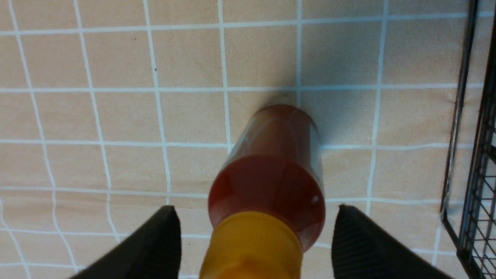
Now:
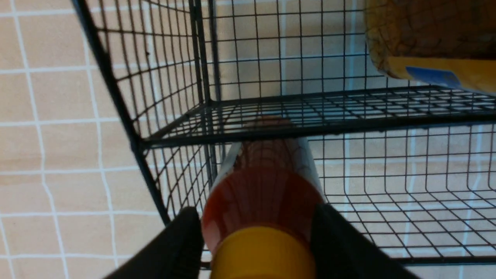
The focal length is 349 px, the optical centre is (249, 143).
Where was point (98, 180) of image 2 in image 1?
hidden
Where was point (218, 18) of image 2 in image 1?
[479, 31]
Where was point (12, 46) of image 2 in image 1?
[213, 60]
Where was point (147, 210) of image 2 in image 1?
hidden
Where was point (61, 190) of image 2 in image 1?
hidden
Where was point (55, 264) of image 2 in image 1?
out of view
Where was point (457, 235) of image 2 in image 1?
out of view
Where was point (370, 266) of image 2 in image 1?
on the gripper
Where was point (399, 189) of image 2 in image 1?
out of view
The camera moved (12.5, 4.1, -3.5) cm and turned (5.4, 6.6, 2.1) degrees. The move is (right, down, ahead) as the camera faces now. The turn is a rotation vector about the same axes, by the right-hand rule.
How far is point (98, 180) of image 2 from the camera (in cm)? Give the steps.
In image 1: hidden, so can't triangulate
Depth by eye: about 28.3 cm
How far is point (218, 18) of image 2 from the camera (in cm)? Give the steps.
In image 1: (479, 31)
Lens distortion: small
Corrected for the turn = (479, 31) rotated by (-5.4, -6.6, -2.1) degrees = (417, 65)
Shift in x = 417 - 218 = 199 px
Pixels from centre = 417 - 249 = 168 px
Depth = (focal length * move right - pixels from centre * move ahead) / shift = (349 * 12.5 - 168 * (-3.5)) / 199 = (4362.5 - (-588)) / 199 = 4950.5 / 199 = 24.9 cm
